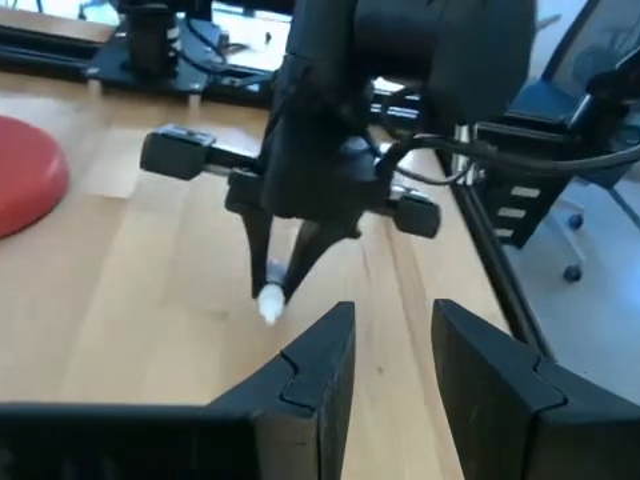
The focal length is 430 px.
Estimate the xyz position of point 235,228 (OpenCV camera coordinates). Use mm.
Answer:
(-75, -10, 388)

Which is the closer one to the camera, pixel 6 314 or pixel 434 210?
pixel 434 210

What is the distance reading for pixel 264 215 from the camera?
26.4 cm

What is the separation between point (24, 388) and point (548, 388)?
296mm

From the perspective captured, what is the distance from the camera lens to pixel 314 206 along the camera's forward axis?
215 millimetres

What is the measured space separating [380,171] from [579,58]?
1.937 m

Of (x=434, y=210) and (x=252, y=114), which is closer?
(x=434, y=210)

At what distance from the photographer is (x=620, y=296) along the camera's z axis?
1688 millimetres

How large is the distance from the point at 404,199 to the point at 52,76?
45.7 cm

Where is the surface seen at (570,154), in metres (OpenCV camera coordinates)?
(0.367, -0.126, 0.613)

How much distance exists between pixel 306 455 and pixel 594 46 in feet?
7.082

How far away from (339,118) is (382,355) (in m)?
0.178

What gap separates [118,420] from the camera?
36mm

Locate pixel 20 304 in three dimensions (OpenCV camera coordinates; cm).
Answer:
(-20.2, 4.4, 30.0)

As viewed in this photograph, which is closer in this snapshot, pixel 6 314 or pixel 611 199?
pixel 6 314

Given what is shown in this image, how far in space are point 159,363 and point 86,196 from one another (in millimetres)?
182

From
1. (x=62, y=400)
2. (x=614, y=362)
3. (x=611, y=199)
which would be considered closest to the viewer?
(x=62, y=400)

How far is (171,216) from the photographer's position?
0.384m

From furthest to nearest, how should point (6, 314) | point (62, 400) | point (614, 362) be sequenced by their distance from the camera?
point (614, 362), point (6, 314), point (62, 400)

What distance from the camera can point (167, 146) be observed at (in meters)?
0.243

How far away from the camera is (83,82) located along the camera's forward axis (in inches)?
20.11

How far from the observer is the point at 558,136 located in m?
0.610

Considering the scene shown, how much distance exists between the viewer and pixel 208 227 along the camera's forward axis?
15.12 inches
